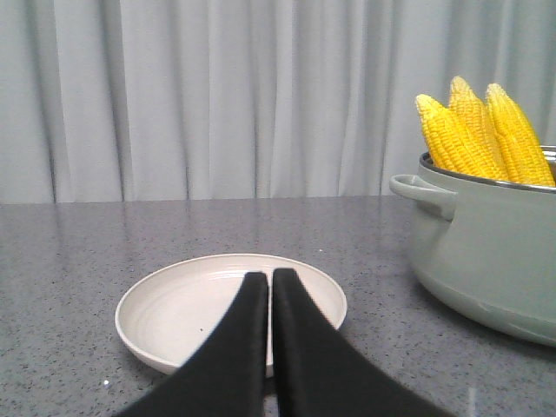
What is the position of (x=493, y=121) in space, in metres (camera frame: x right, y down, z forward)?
(0.247, -0.076, 0.478)

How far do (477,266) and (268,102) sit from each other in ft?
1.698

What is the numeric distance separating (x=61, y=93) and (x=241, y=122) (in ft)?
1.016

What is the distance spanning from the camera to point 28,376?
319 millimetres

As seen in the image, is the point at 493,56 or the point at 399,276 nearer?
the point at 399,276

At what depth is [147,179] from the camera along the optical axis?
788mm

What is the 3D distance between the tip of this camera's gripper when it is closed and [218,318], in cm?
27.5

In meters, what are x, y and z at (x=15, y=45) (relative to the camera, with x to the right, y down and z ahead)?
(-0.423, -0.241, 0.722)

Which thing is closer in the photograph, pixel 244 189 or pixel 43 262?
pixel 43 262

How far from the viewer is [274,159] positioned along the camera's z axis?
0.792 metres

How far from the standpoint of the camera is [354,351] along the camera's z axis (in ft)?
0.255

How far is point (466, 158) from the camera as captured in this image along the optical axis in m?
0.397

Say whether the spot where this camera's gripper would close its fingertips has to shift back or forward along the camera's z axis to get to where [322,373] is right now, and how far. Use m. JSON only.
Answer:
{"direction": "back", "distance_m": 0.051}

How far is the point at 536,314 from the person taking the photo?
317 mm

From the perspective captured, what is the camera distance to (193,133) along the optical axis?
0.789m

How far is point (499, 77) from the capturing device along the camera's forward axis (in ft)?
2.537

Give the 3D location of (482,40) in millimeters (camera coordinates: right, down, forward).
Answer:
(382, -268, 778)

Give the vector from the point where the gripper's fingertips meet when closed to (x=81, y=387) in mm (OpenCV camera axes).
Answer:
(-133, 110, 186)

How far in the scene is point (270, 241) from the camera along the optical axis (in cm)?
58.1

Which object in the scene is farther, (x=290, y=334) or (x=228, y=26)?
(x=228, y=26)

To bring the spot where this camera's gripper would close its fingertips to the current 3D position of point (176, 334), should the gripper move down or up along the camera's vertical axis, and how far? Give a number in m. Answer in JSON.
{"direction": "down", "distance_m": 0.089}

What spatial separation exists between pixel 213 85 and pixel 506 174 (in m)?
0.477

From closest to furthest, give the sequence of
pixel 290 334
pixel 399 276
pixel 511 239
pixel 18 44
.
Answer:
pixel 290 334, pixel 511 239, pixel 399 276, pixel 18 44

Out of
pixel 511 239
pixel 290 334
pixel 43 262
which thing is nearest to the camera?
pixel 290 334

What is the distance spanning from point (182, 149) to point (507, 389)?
62.2 centimetres

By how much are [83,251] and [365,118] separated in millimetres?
522

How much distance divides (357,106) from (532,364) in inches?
20.76
